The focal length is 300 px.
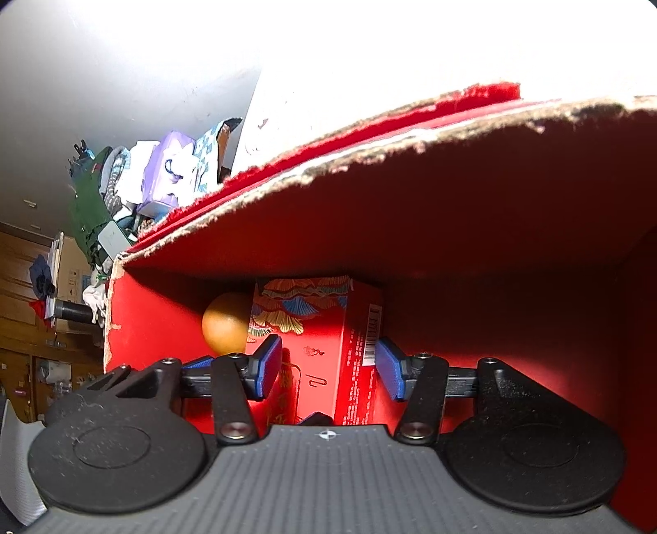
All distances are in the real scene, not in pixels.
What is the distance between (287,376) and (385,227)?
11.6 cm

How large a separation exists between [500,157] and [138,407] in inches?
3.82

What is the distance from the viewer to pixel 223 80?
1.555 feet

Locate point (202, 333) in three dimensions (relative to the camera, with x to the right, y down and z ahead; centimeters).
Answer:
(-10.6, 5.6, 23.6)

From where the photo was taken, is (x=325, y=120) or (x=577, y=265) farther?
(x=325, y=120)

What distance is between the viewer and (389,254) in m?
0.127

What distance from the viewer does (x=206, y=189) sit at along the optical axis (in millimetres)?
450

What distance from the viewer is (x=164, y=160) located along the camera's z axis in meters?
0.483

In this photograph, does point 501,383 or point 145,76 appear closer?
point 501,383

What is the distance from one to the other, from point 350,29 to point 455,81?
0.197 meters

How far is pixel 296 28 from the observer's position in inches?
14.34

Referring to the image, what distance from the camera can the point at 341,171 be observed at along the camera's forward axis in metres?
0.065

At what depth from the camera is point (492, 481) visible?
0.039 meters

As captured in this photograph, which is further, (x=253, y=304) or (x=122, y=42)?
(x=122, y=42)

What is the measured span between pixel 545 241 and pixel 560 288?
55 millimetres

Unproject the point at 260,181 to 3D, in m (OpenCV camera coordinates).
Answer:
(-0.020, -0.025, 0.086)

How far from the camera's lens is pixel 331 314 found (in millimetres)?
162

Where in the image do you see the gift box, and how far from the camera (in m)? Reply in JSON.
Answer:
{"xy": [325, 341], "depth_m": 0.160}

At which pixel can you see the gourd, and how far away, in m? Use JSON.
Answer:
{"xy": [225, 326], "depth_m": 0.204}
